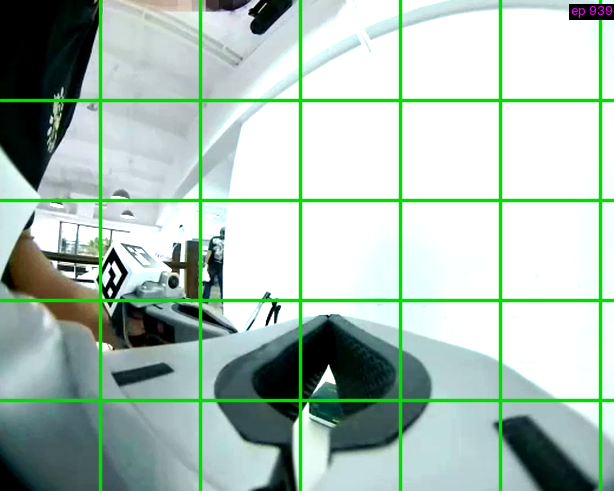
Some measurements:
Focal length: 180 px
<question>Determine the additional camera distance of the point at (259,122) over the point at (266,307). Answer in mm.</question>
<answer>189</answer>
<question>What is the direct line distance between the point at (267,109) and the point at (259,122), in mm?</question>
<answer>96</answer>
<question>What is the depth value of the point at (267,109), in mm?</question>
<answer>920</answer>
